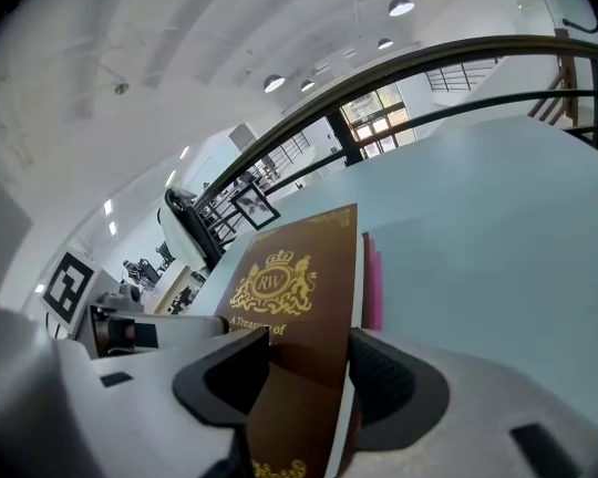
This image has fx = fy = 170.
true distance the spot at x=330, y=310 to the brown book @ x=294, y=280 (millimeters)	40
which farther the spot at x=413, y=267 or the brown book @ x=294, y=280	spot at x=413, y=267
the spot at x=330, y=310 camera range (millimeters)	108
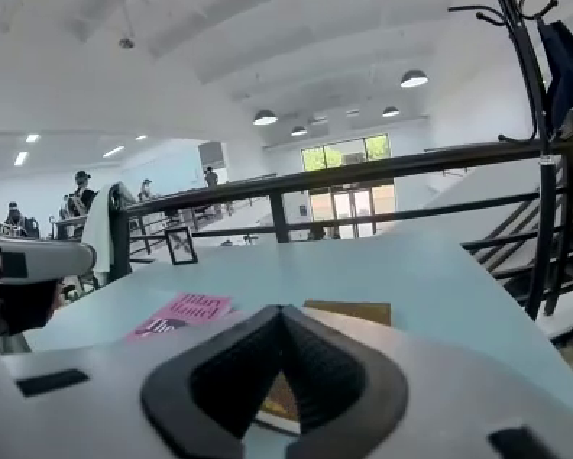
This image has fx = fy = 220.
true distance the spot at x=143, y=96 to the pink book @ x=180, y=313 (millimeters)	4322
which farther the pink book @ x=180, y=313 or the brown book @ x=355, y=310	pink book
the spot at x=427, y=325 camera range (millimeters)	337
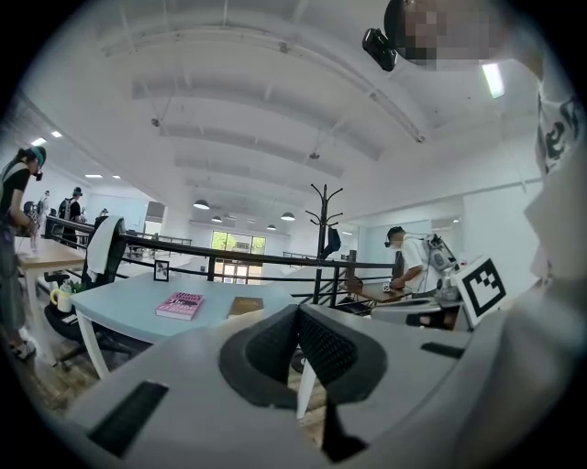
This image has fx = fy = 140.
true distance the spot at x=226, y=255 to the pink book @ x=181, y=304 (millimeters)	719
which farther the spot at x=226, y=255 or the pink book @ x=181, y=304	spot at x=226, y=255
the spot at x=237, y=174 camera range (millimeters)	4349
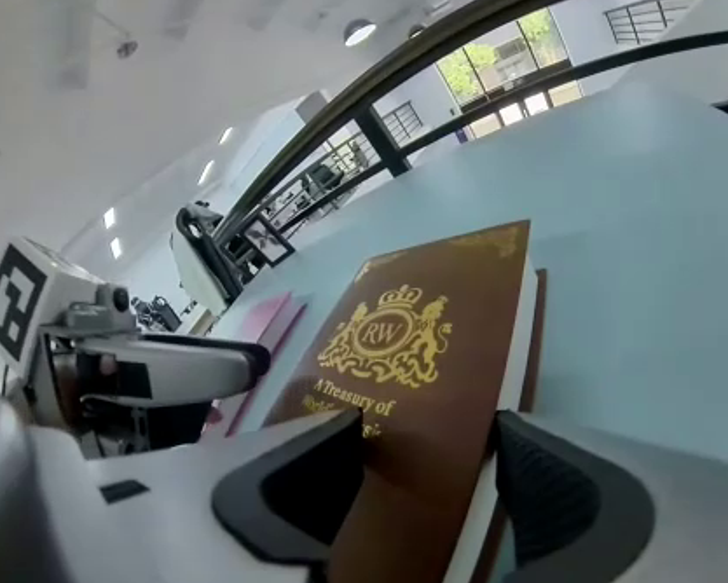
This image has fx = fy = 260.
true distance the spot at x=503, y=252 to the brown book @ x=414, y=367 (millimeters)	71
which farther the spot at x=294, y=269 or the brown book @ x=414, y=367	spot at x=294, y=269
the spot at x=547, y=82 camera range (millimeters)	409
